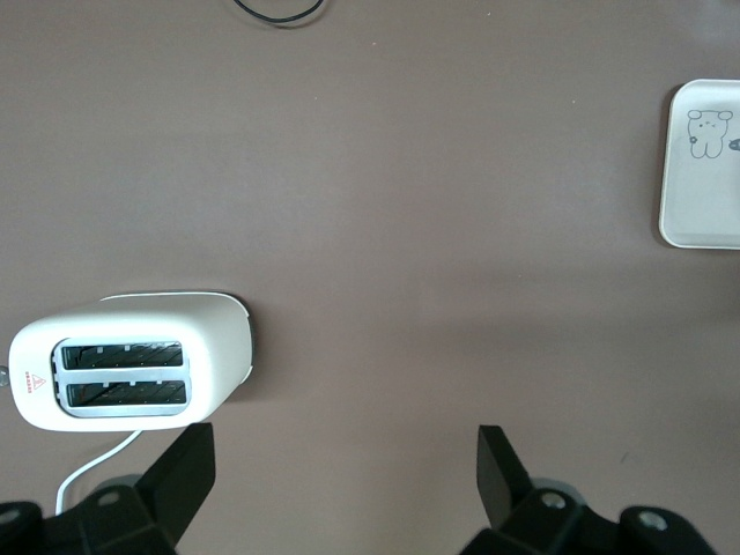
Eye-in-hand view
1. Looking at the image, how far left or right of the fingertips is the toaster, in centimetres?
Left 26.7 centimetres
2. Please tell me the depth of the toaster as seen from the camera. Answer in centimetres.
Around 50.0 centimetres
